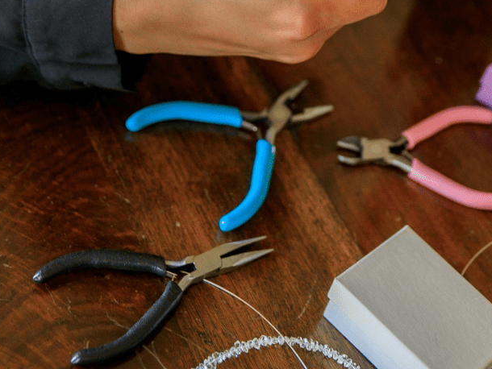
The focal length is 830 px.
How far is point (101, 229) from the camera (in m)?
0.44
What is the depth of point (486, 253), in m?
0.47
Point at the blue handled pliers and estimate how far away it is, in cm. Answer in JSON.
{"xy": [244, 122], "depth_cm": 48.6}
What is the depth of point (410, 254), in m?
0.42
